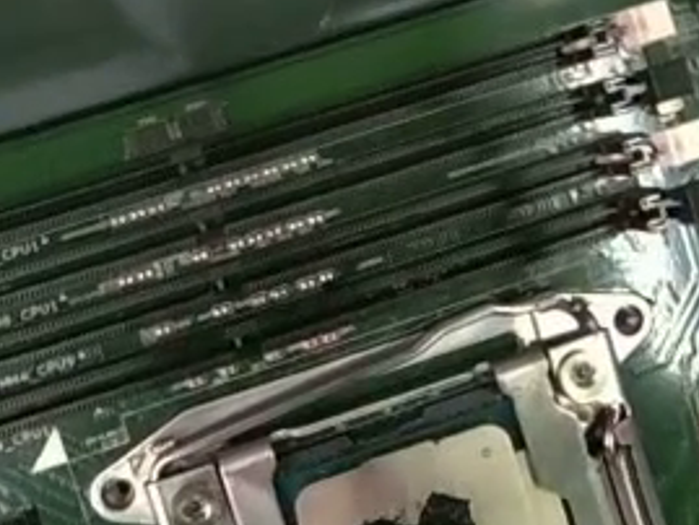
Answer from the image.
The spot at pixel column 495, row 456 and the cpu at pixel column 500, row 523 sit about 1.2 cm from each other.
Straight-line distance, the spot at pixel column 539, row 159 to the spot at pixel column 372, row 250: 3.4 cm.
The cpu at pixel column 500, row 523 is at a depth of 18.2 cm.
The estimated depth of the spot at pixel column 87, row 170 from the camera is 17.5 cm.
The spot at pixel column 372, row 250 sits 18.1 cm from the camera.
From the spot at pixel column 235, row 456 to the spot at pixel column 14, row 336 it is 4.2 cm.
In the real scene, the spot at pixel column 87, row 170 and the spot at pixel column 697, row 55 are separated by 11.2 cm, point to point.
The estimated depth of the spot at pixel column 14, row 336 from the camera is 17.6 cm.
